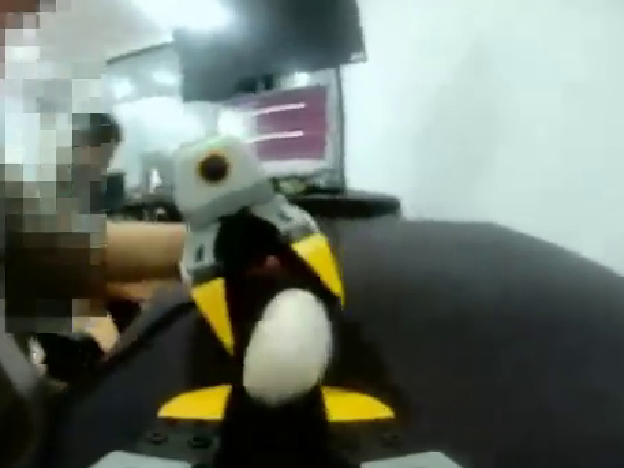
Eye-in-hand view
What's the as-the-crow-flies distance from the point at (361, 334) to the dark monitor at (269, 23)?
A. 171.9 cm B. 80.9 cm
B
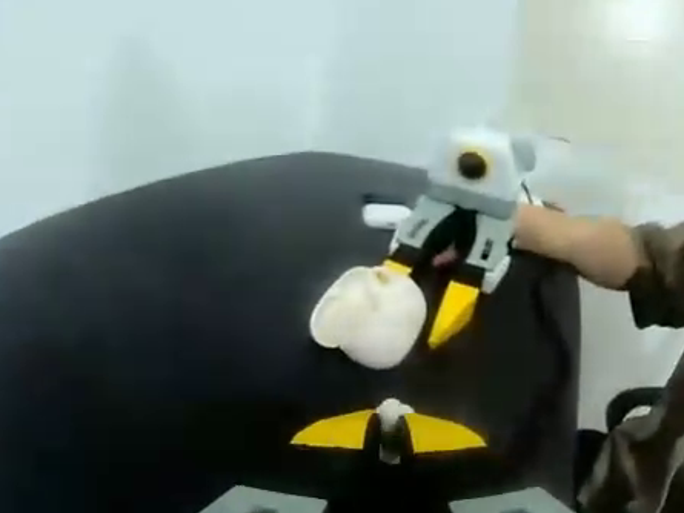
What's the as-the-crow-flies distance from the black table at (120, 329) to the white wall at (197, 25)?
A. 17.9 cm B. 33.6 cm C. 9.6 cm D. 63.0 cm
D
